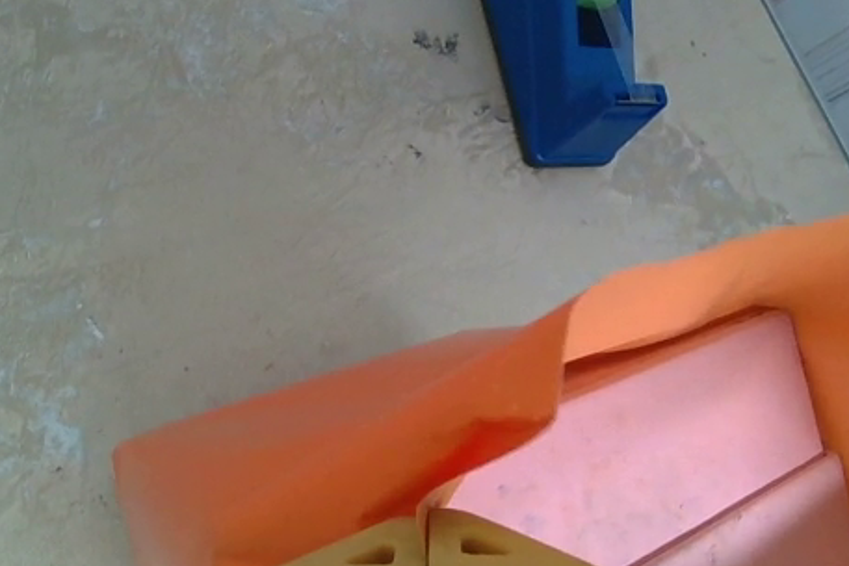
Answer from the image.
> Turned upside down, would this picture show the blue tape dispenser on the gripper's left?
yes
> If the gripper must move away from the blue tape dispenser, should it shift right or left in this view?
left
